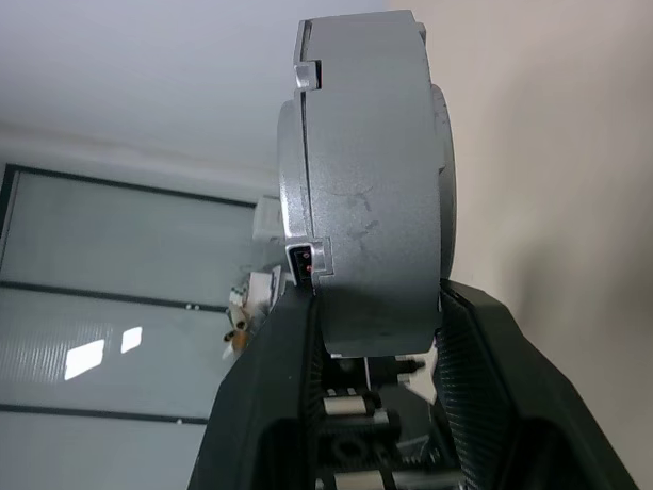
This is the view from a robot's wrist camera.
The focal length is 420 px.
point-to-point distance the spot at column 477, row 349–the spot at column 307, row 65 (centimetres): 6.4
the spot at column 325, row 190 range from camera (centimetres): 8.3
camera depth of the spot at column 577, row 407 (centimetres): 6.2
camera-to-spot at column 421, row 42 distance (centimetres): 9.1
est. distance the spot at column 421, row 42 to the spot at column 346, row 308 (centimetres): 5.9
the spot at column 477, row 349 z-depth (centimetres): 6.9
